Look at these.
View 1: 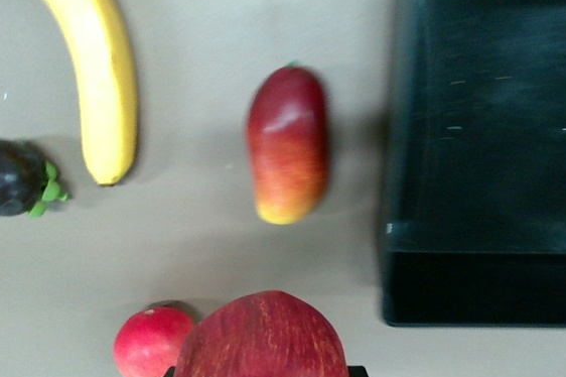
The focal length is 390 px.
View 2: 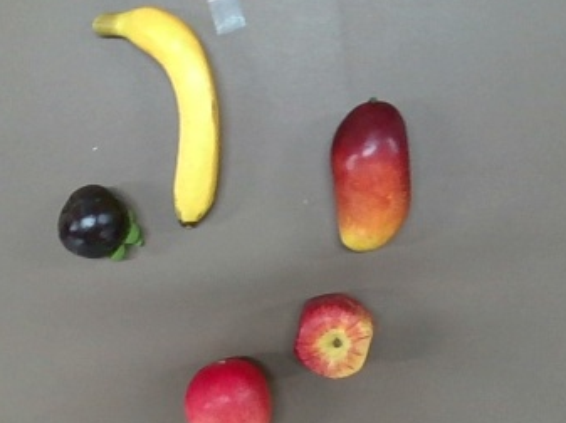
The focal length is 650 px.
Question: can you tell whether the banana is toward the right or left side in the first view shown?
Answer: left

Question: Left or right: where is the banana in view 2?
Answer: left

